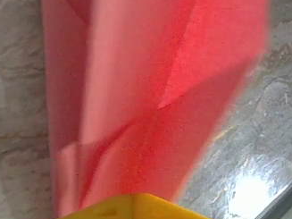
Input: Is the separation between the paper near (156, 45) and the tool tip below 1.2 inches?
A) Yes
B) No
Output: B
